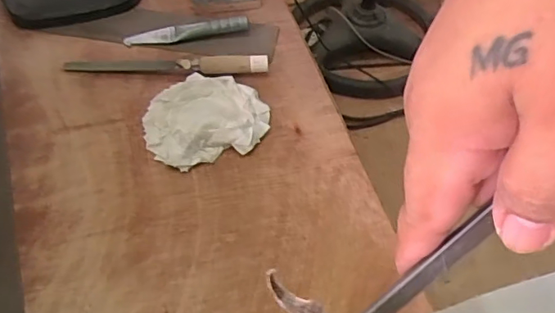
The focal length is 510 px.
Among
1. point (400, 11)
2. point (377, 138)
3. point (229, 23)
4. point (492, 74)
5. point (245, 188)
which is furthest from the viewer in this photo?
point (400, 11)

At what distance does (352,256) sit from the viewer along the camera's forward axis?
25.15 inches

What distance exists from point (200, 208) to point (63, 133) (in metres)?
0.238

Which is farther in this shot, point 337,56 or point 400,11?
point 400,11

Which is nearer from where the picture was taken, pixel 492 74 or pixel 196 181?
pixel 492 74

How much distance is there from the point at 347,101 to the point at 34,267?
0.784 m

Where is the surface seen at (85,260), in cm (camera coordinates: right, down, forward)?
(-23.3, 12.7, 62.3)

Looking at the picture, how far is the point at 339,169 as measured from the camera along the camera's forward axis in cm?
71.7

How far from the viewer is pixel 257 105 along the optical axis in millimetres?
763

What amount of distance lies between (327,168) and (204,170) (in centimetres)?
17.1

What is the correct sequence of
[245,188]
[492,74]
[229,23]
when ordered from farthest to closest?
[229,23] > [245,188] > [492,74]

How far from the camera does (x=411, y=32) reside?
1345mm

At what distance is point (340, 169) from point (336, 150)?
0.104 feet

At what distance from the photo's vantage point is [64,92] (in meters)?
0.773

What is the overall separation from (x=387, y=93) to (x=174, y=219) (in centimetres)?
71.2

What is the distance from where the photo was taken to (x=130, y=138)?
73.3 centimetres

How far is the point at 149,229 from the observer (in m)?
0.654

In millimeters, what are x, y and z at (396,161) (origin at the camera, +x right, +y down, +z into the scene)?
(271, 10, 1166)

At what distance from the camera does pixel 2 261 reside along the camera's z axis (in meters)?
0.620

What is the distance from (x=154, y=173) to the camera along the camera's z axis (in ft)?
2.313

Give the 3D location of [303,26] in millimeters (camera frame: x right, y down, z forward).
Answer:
(65, -325, 1287)

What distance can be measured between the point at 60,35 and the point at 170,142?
0.314 metres

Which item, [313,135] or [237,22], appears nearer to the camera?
[313,135]
